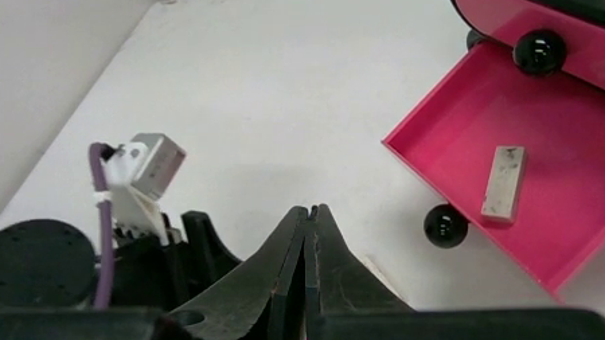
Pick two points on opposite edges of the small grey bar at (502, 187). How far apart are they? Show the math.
Real size ≈ 5.3 cm
Edge pixels: (496, 219), (512, 146)
Apparent size = √((512 − 496)² + (219 − 146)²) = 75 px
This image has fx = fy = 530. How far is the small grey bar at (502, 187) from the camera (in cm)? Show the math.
Depth = focal length × real size / apparent size = 530 × 5.3 / 75 = 37.5 cm
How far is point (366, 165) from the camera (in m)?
0.523
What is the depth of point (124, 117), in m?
0.789
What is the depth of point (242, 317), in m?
0.074
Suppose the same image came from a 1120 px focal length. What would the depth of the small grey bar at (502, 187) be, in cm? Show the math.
Depth = focal length × real size / apparent size = 1120 × 5.3 / 75 = 79.1 cm
